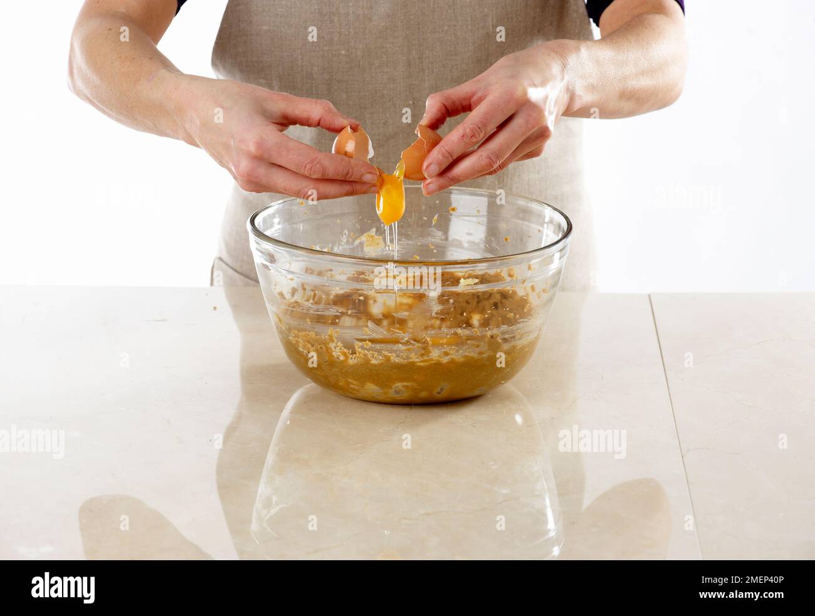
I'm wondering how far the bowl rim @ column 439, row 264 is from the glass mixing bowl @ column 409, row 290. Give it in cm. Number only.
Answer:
3.5
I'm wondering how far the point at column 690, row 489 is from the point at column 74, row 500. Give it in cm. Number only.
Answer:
43.6
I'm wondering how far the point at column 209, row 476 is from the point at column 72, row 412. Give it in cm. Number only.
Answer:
15.6
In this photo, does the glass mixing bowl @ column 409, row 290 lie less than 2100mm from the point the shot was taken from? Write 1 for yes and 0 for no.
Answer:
1
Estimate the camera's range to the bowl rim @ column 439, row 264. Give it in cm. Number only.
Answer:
96.6
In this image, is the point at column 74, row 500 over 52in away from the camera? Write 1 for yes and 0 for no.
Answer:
0
